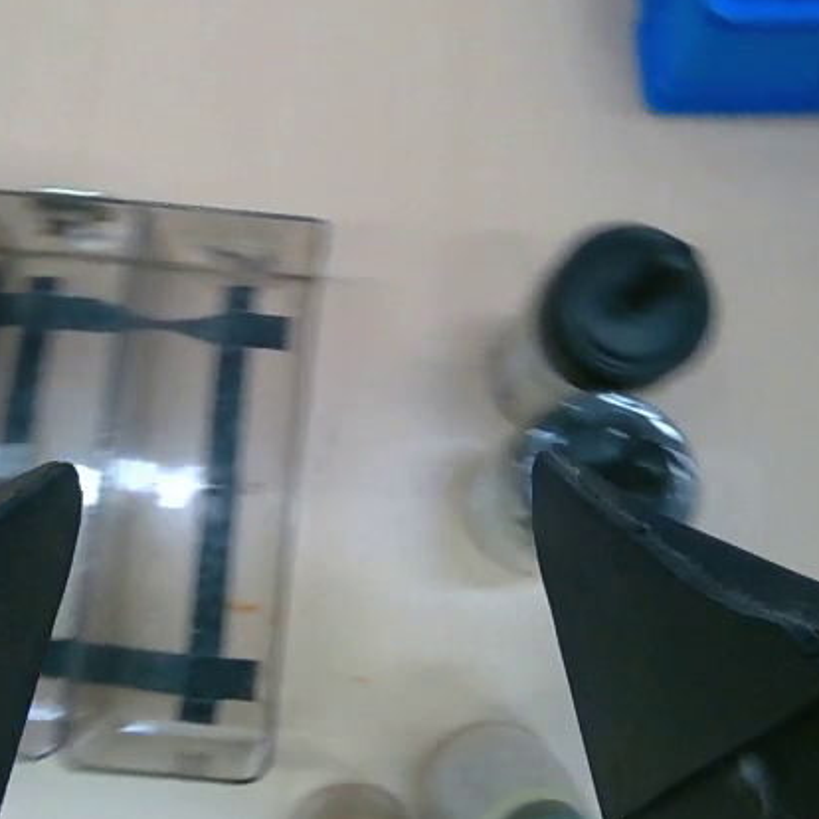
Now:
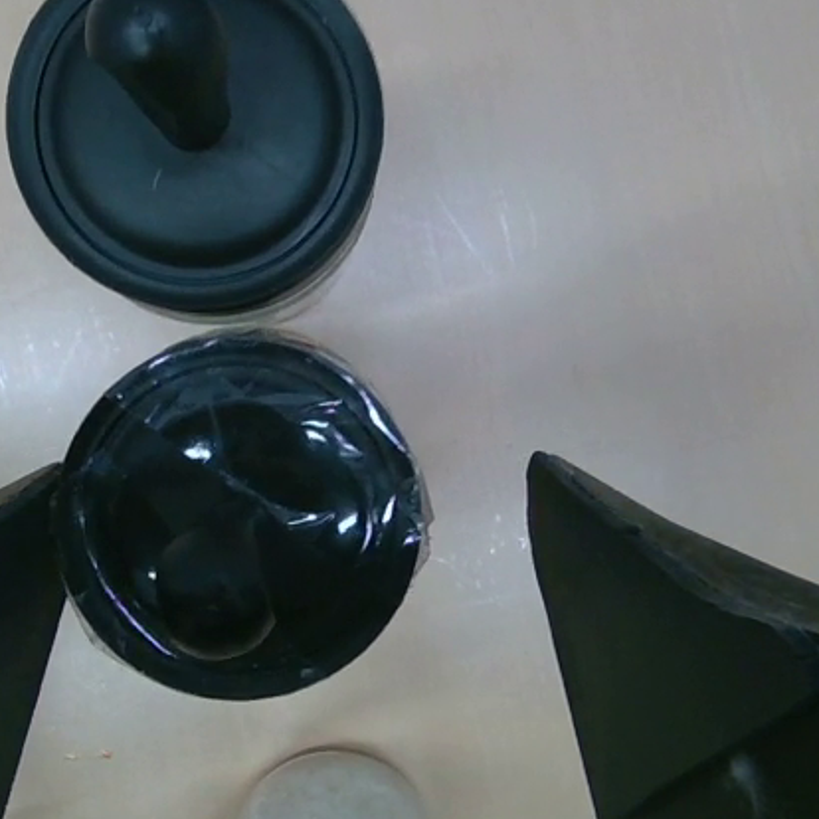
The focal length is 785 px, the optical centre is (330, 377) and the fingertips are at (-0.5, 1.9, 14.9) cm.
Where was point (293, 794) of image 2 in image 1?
[485, 745]
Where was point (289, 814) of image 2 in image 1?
[481, 755]
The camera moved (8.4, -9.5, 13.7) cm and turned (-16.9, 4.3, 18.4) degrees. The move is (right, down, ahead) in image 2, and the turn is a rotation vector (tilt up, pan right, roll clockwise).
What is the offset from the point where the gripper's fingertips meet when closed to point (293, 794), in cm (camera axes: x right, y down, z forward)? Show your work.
Same point in image 1: (485, 745)
Lens distortion: small
Without the rotation = (485, 745) rotated by (16.9, -4.3, -18.4) degrees = (479, 440)
Disparity in y = 440 - 794 = -354 px
Pixels from centre = 440 - 377 = 63 px
Depth = (focal length * move down - pixels from centre * move ahead) / disparity = (785 * (-9.5) - 63 * 13.7) / (-354) = (-7457.5 - 863.1) / (-354) = -8320.6 / (-354) = 23.5 cm
Right of the camera = (x - centre x) * depth / focal length = (293 - 330) * 23.5 / 785 = -1.1 cm
Down from the camera = (y - centre y) * depth / focal length = (794 - 377) * 23.5 / 785 = 12.5 cm
From the fingertips = (right, down, depth) - fingertips = (-1.1, 12.5, 23.5) - (-0.5, 1.9, 14.9) = (-0.6, 10.6, 8.6) cm
Would closing now pinch that exact spot? no
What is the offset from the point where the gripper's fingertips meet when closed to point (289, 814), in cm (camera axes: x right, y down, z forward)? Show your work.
Same point in image 1: (481, 755)
Lens distortion: small
Without the rotation = (481, 755) rotated by (16.9, -4.3, -18.4) degrees = (478, 449)
Disparity in y = 449 - 814 = -365 px
Pixels from centre = 449 - 377 = 72 px
Depth = (focal length * move down - pixels from centre * move ahead) / disparity = (785 * (-9.5) - 72 * 13.7) / (-365) = (-7457.5 - 986.4) / (-365) = -8443.9 / (-365) = 23.1 cm
Right of the camera = (x - centre x) * depth / focal length = (289 - 330) * 23.1 / 785 = -1.2 cm
Down from the camera = (y - centre y) * depth / focal length = (814 - 377) * 23.1 / 785 = 12.9 cm
From the fingertips = (right, down, depth) - fingertips = (-1.2, 12.9, 23.1) - (-0.5, 1.9, 14.9) = (-0.7, 11.0, 8.2) cm
Would closing now pinch that exact spot? no
